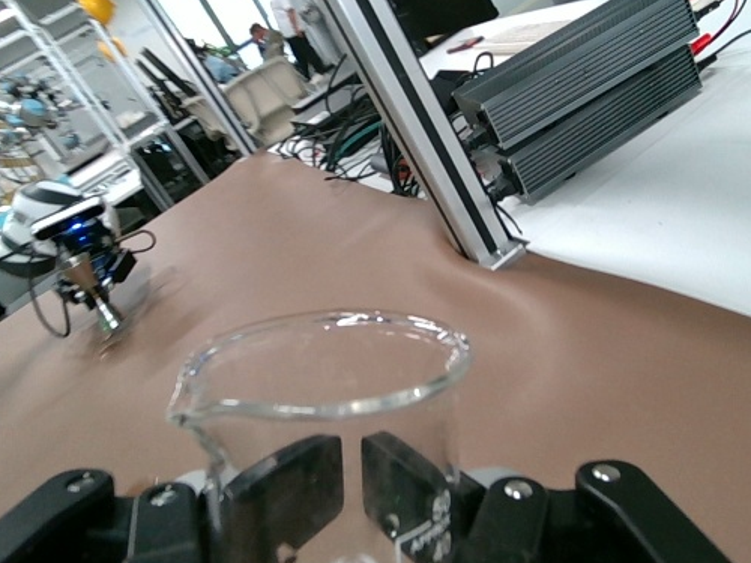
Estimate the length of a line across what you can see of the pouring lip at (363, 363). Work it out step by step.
Physical span ≈ 6.6 cm
Edge pixels: (180, 370), (470, 360)
Span in pixels = sqrt((470 - 180)^2 + (370 - 360)^2) = 290 px
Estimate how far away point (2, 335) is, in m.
1.303
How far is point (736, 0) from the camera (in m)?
0.778
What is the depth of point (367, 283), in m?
0.635
